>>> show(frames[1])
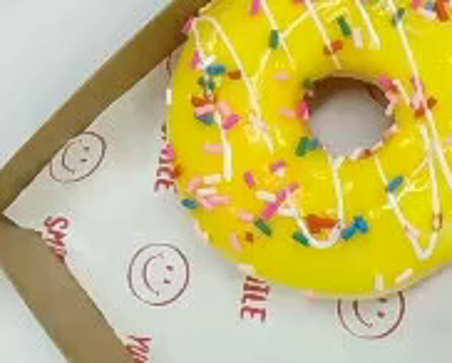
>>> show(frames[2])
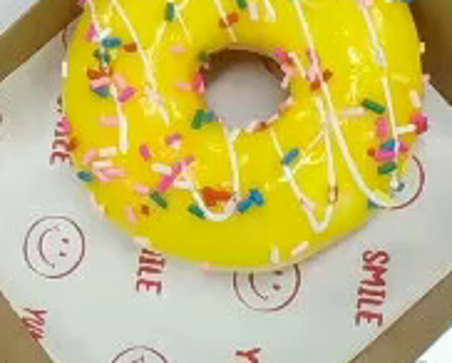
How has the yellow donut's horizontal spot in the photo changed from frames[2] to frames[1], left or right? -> right
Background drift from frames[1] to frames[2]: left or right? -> left
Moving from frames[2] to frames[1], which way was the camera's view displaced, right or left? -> left
